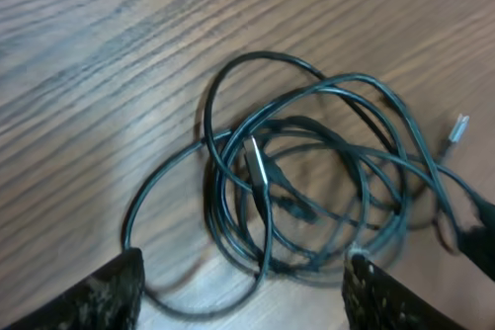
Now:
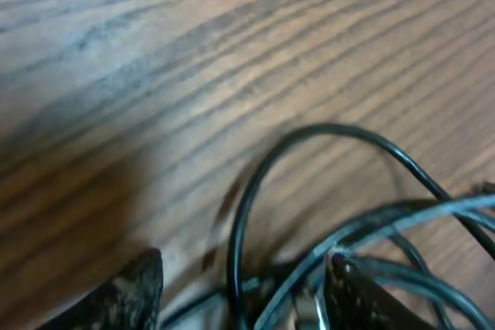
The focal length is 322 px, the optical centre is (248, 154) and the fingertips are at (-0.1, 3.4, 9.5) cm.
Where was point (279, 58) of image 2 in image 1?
[228, 13]
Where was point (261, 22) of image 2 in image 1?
out of view
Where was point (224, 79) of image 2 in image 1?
[196, 26]
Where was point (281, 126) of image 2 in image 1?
[233, 53]
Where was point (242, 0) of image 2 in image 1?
out of view
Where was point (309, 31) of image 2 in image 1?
out of view
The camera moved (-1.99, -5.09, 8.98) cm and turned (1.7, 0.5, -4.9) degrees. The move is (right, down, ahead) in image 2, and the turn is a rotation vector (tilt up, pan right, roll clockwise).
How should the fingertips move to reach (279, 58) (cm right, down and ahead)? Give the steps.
Match in image 1: (228, 13)
Lens distortion: small
Without the rotation = (228, 13) rotated by (-1.7, -0.5, 4.9) degrees = (237, 23)
Disparity in x = 237 − 279 = -42 px
Pixels from centre = 237 − 248 = -11 px
Depth = (focal length × move right − pixels from centre × move ahead) ÷ disparity = (322 × (-1.99) − (-11) × 8.98) ÷ (-42) = (-640.78 − (-98.78)) ÷ (-42) = -542 ÷ (-42) = 12.9 cm
Right of the camera = (x − centre x) × depth ÷ focal length = (279 − 248) × 12.9 ÷ 322 = 1.2 cm
Down from the camera = (y − centre y) × depth ÷ focal length = (58 − 154) × 12.9 ÷ 322 = -3.8 cm
Offset = (right, down, depth) − fingertips = (1.2, -3.8, 12.9) − (-0.1, 3.4, 9.5) = (1.3, -7.2, 3.4) cm
Between the fingers? no
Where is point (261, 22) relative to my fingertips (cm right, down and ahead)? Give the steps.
Match in image 1: out of view, so can't triangulate
Estimated depth ≈ 12.3 cm
Right of the camera = (x − centre x) × depth ÷ focal length = (261 − 248) × 12.3 ÷ 322 = 0.5 cm
Down from the camera = (y − centre y) × depth ÷ focal length = (22 − 154) × 12.3 ÷ 322 = -5.0 cm
Offset = (right, down, depth) − fingertips = (0.5, -5.0, 12.3) − (-0.1, 3.4, 9.5) = (0.6, -8.4, 2.8) cm
Between the fingers? no
